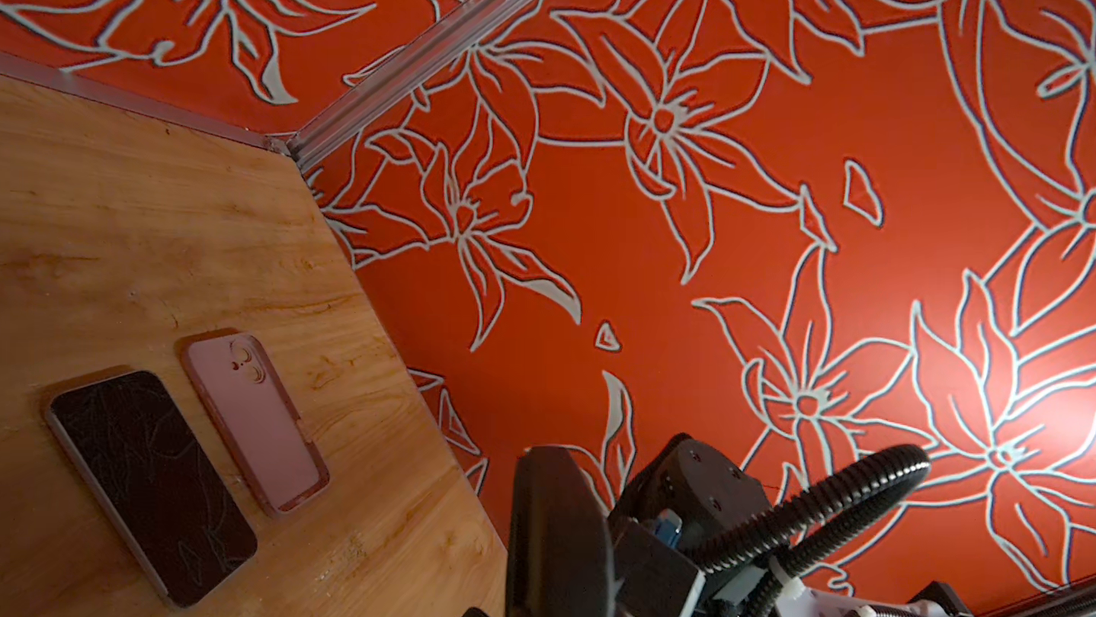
Of the pink case and the dark phone, which lies nearer to the camera? Answer in a sentence.
Measured from the camera, the closer of the pink case and the dark phone is the dark phone.

Quick question, how long is the pink case? Tell me briefly.
The length of the pink case is about 15 centimeters.

Sanity check: how long is the dark phone really? Answer in a sentence.
The object referred to as the dark phone is roughly 15 centimeters long.

I want to know how far the dark phone at column 151, row 483 is from the pink case at column 257, row 424. Answer in a sentence.
distance from the dark phone to the pink case is roughly 10 centimeters

